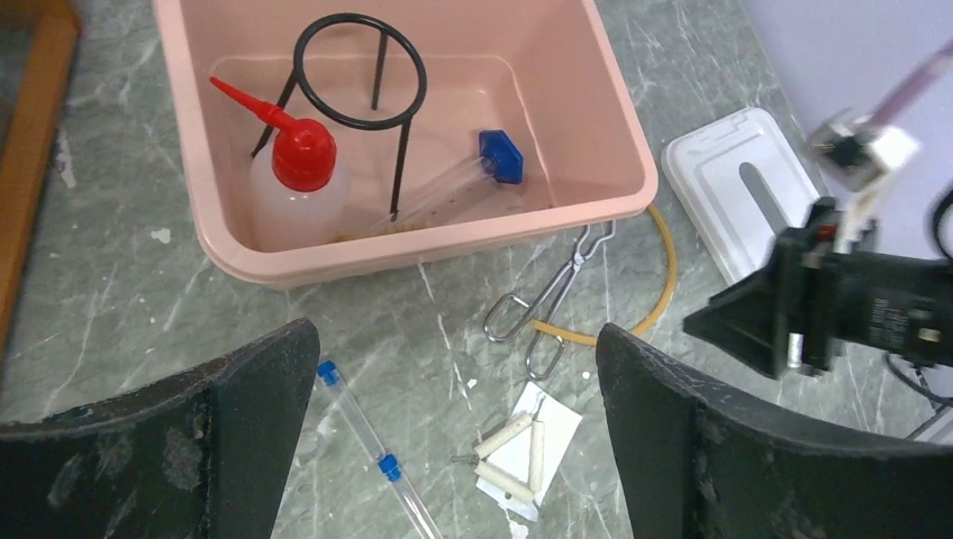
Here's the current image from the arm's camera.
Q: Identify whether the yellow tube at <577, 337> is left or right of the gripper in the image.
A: Right.
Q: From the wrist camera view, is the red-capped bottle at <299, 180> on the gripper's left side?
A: Yes.
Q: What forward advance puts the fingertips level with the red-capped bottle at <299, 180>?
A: 12.6 centimeters.
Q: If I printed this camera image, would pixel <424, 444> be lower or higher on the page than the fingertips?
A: Lower.
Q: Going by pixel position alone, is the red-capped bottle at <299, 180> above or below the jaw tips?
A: Above.
